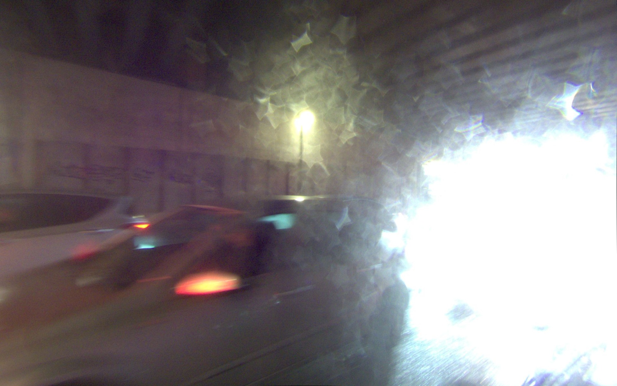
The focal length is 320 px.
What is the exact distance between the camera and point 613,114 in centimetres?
1529

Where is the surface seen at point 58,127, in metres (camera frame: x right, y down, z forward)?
(-6.81, -1.64, 8.82)

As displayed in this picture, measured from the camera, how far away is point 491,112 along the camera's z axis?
49.6 feet

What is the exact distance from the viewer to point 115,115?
9718 mm

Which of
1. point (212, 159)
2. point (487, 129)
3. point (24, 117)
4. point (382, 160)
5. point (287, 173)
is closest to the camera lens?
point (24, 117)

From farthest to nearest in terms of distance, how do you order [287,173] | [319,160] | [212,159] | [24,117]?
[319,160] > [287,173] > [212,159] > [24,117]

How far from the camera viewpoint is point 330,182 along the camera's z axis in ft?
51.6

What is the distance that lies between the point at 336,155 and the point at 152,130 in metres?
8.67

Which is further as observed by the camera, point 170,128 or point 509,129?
point 509,129

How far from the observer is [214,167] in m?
11.9

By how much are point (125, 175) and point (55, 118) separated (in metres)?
2.26

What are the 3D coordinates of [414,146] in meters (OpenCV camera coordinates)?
(7.19, -2.67, 20.90)

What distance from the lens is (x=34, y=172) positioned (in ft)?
27.9

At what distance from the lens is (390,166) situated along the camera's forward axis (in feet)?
62.7

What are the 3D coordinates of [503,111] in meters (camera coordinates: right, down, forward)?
(9.73, -3.67, 15.58)

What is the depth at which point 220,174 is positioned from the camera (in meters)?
12.0

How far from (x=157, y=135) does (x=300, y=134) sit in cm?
617

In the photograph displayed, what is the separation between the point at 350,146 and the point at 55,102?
12.3 m

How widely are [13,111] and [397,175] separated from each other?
17497 millimetres

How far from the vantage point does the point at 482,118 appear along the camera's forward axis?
1664 centimetres

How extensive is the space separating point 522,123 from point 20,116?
2164cm

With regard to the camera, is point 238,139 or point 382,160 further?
point 382,160

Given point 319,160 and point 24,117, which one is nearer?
point 24,117
